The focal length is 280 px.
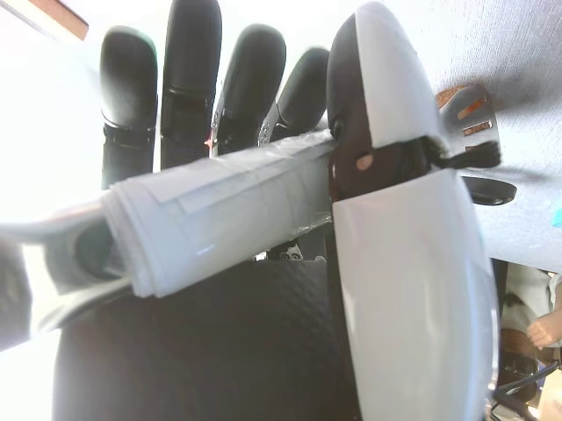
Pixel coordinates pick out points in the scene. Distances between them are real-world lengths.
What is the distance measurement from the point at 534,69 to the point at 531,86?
0.013m

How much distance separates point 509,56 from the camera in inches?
5.05

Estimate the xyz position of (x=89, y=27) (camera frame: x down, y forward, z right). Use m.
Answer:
(-0.164, 0.218, -0.160)

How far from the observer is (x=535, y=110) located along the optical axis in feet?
0.509

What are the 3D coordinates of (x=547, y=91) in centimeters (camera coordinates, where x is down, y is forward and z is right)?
(-7.2, 13.9, 14.2)

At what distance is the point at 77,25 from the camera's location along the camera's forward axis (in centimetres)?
20.8

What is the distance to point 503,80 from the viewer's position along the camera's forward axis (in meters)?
0.143

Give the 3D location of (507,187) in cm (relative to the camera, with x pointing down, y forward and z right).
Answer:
(-3.2, 22.5, 18.8)

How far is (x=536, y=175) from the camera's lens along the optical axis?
0.220 meters

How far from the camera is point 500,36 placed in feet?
0.396

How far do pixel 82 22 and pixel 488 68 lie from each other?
28.9 centimetres

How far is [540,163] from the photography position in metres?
0.202

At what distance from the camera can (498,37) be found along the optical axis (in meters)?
0.122

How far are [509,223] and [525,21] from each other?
0.311 metres

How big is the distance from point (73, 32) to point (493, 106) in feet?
1.013

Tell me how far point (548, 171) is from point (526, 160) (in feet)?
0.075

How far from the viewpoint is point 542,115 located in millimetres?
157
